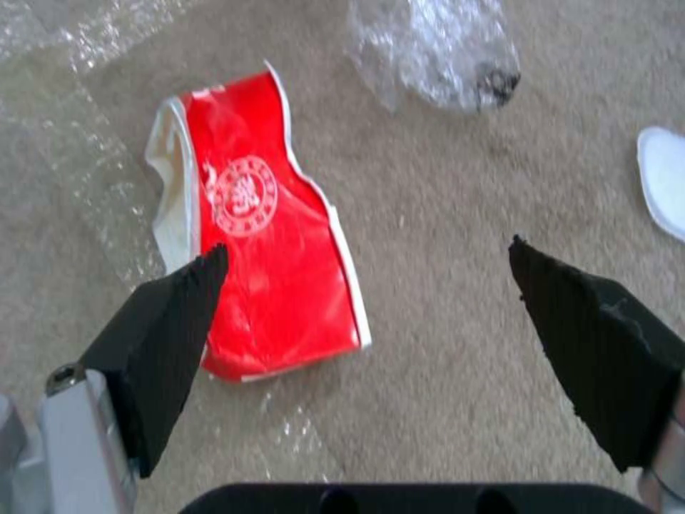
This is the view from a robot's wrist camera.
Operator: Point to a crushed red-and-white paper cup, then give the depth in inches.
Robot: [265, 235], 7.7in
